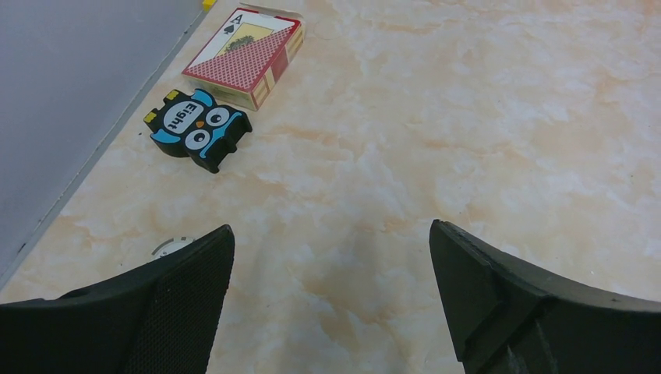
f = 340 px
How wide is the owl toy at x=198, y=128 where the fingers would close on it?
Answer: I'd say 6.6 cm.
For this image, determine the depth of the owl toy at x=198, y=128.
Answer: 24.2 cm from the camera.
